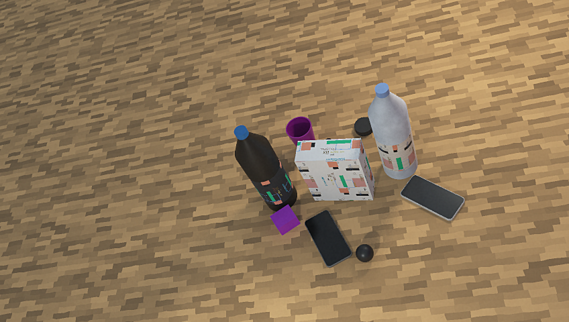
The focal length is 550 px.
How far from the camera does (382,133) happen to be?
1.25 metres

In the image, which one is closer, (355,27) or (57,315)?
(57,315)

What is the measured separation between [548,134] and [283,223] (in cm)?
68.7

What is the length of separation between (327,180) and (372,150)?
0.661 ft

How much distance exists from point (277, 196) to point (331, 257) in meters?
0.20

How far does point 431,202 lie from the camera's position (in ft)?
4.39

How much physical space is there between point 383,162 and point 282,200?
0.27m

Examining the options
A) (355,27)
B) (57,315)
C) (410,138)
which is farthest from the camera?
(355,27)

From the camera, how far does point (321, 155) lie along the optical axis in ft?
4.20

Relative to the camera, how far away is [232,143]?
164.2 cm

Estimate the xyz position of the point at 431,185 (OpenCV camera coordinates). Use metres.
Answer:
(0.362, 0.060, 1.362)

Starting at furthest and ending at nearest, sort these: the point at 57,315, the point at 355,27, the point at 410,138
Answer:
the point at 355,27
the point at 57,315
the point at 410,138

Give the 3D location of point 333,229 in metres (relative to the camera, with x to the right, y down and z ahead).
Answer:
(0.123, 0.172, 1.376)

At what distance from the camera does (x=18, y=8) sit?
2.45m

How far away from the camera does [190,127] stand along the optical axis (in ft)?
5.68

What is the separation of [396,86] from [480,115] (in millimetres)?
252

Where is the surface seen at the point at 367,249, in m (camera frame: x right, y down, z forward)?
(0.193, 0.206, 1.286)

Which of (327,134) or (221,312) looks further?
(327,134)

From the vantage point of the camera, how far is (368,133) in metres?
1.50

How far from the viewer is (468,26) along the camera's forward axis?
63.46 inches

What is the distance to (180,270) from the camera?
4.781 feet

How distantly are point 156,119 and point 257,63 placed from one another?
14.93 inches
